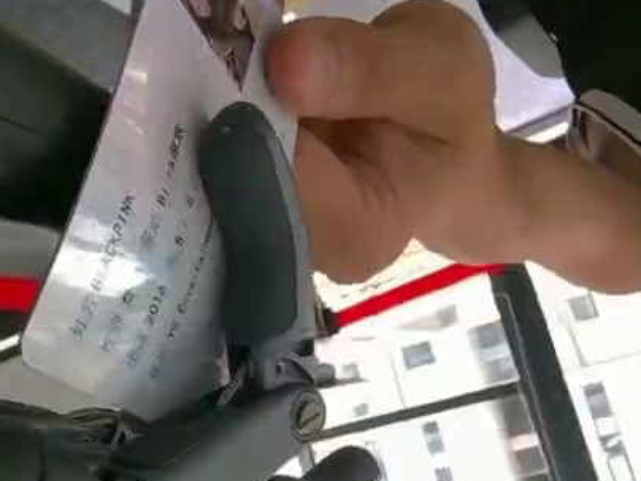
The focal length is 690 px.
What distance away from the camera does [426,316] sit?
3650 mm

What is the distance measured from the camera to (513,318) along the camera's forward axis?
3.176 m

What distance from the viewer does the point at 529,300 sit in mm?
3186

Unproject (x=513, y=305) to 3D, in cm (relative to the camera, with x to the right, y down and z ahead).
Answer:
(86.8, 30.1, 319.0)

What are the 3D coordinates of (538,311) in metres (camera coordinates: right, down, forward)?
(0.974, 0.326, 3.165)

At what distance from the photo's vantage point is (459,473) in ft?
11.104

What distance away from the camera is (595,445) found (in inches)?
118.19

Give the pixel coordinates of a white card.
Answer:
(146, 213)

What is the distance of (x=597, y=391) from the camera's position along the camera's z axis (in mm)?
3050

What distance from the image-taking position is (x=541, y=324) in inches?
124.00

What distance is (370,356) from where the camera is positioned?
3714 mm
